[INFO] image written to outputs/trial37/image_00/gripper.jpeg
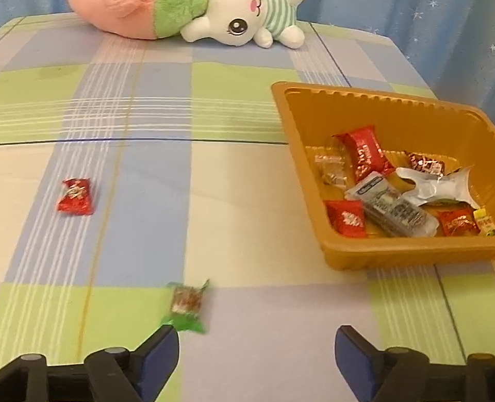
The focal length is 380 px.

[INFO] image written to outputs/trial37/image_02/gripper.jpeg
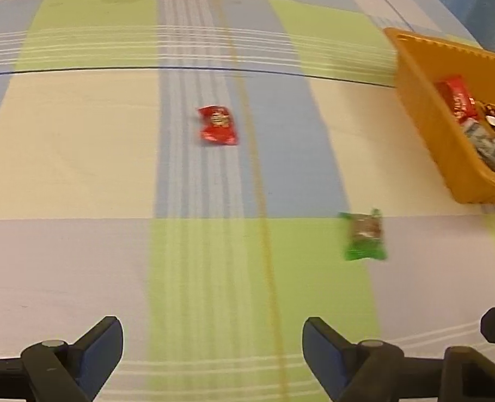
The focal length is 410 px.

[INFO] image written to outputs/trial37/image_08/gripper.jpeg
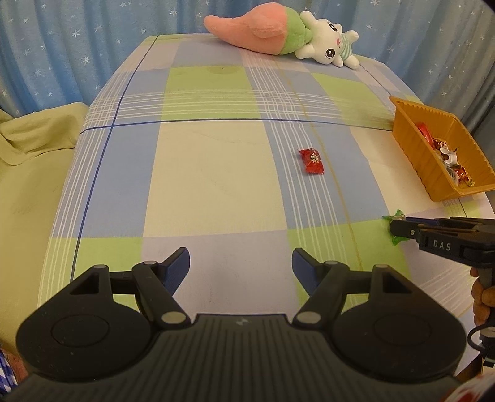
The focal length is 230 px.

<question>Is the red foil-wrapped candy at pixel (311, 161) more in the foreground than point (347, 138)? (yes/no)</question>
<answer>yes</answer>
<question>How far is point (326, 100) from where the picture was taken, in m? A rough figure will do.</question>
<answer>0.38</answer>
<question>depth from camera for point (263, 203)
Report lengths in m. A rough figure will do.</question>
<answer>0.25</answer>
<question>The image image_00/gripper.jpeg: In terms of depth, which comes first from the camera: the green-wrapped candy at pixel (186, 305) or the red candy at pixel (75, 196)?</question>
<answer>green-wrapped candy</answer>
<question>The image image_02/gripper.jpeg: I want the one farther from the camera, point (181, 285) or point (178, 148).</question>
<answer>point (178, 148)</answer>
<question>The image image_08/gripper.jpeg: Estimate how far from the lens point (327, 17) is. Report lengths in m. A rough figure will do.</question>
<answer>0.58</answer>
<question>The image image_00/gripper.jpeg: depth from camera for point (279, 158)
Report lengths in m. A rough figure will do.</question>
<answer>0.40</answer>
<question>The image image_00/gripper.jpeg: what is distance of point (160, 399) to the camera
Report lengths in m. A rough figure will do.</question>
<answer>0.22</answer>
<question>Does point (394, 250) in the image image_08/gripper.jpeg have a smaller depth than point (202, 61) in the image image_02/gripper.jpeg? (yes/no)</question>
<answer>yes</answer>
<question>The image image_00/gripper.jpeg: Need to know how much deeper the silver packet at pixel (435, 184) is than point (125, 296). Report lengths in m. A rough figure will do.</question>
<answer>0.09</answer>
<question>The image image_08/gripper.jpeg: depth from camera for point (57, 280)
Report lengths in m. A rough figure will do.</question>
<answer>0.17</answer>
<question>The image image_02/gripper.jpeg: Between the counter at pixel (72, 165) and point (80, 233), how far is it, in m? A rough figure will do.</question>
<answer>0.06</answer>
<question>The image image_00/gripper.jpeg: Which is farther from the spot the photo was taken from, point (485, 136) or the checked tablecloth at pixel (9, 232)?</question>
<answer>point (485, 136)</answer>
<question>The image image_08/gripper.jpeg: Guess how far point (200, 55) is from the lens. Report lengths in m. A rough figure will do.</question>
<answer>0.44</answer>
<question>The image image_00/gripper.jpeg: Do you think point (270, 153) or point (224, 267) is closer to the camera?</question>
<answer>point (224, 267)</answer>
